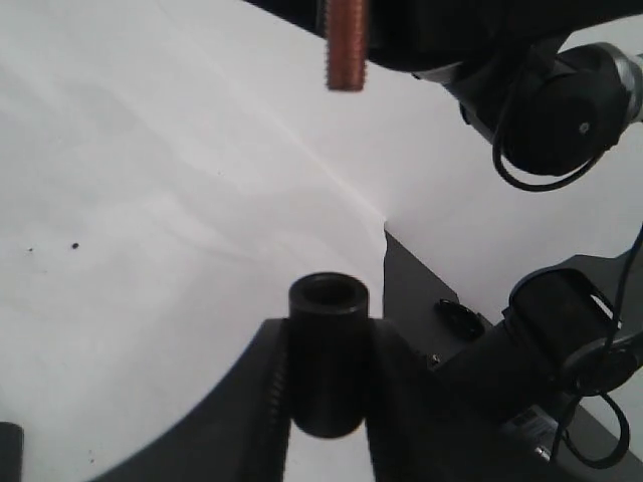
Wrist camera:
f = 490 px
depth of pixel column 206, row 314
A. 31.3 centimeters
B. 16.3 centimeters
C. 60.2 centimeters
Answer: A
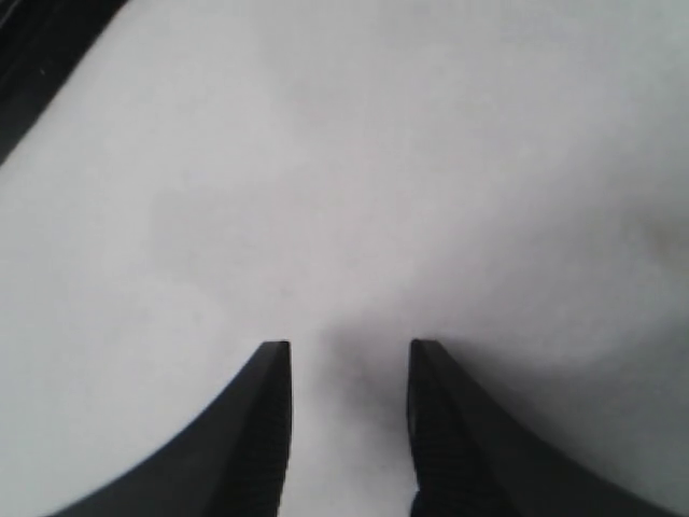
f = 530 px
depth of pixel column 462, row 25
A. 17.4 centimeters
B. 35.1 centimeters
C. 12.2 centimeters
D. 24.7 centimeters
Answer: C
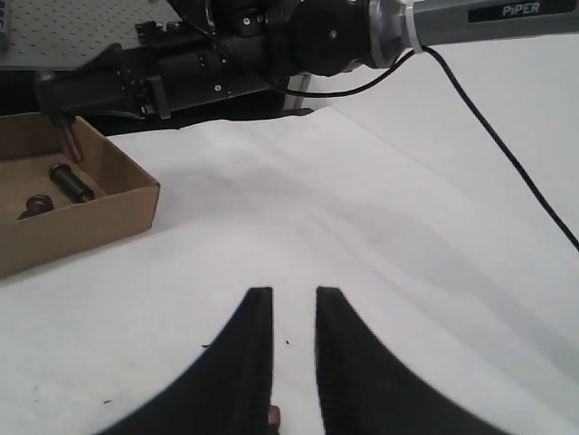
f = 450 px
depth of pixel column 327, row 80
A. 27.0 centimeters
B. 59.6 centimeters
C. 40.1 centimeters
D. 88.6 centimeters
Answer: D
